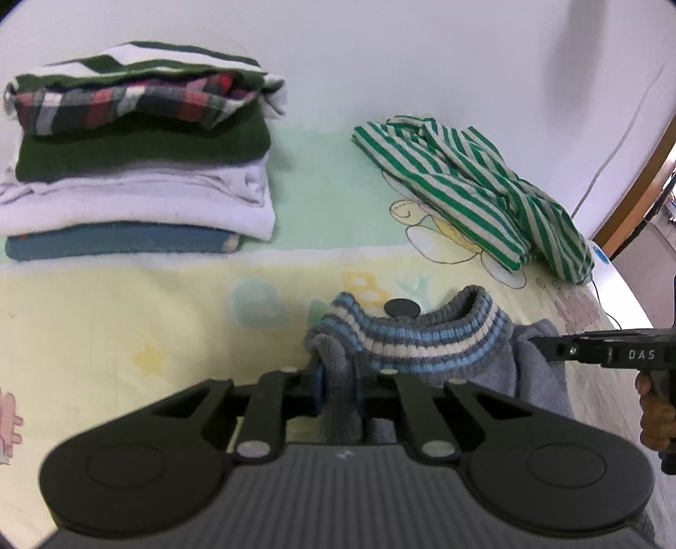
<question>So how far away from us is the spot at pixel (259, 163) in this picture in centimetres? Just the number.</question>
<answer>20.5</answer>
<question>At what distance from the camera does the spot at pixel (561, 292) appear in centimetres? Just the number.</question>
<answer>35.0</answer>
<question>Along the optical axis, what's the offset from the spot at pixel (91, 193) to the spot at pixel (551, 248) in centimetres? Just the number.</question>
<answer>18.8</answer>
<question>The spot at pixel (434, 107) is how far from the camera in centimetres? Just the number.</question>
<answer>43.8</answer>
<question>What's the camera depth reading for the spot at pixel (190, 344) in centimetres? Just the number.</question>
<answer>17.5</answer>
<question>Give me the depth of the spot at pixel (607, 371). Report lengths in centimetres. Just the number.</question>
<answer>27.7</answer>
